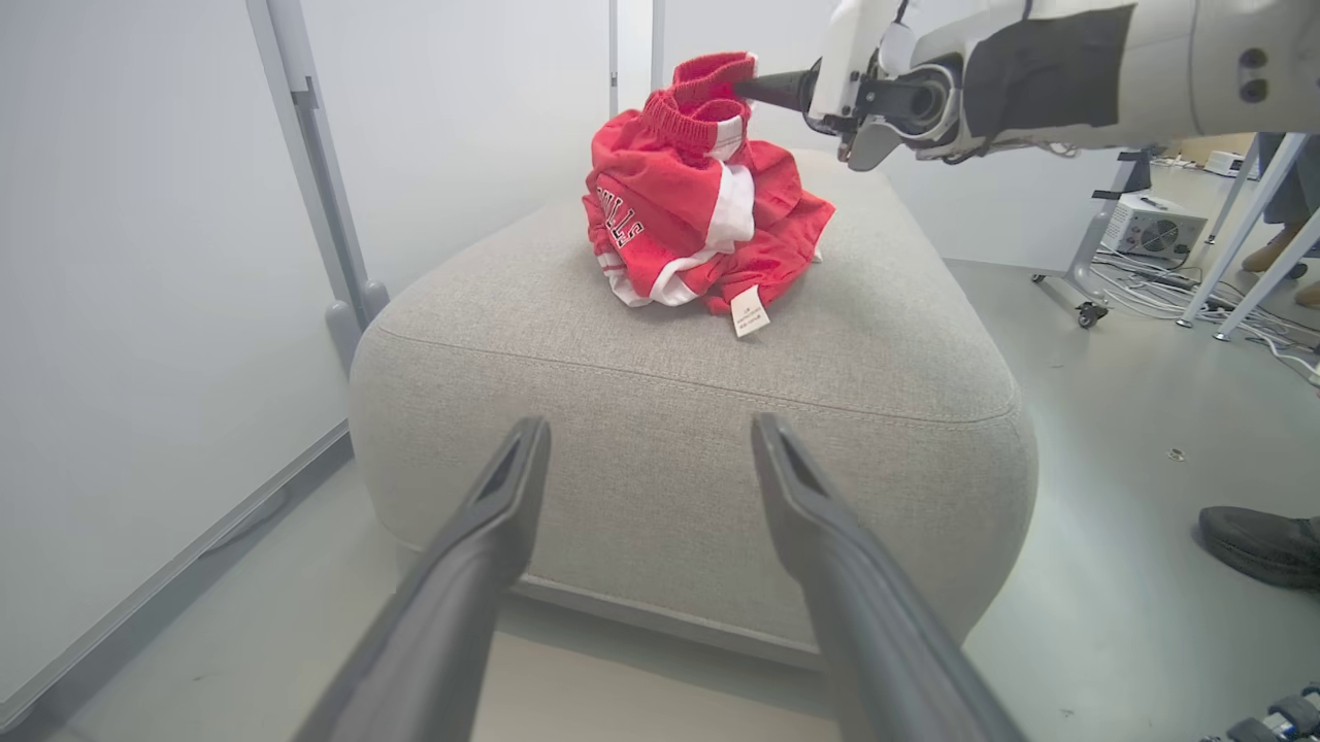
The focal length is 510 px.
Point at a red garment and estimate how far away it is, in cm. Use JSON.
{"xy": [707, 220], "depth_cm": 35.0}
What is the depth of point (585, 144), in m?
1.31
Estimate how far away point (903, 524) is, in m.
0.34
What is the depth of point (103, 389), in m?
0.42
